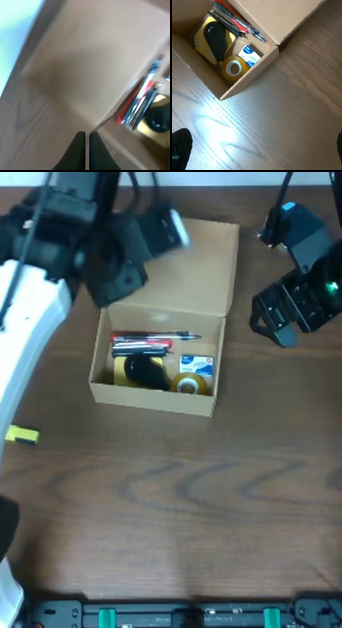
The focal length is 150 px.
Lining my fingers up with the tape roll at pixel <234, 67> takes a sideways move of 64 mm left.
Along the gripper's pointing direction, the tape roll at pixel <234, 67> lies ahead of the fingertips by 251 mm.
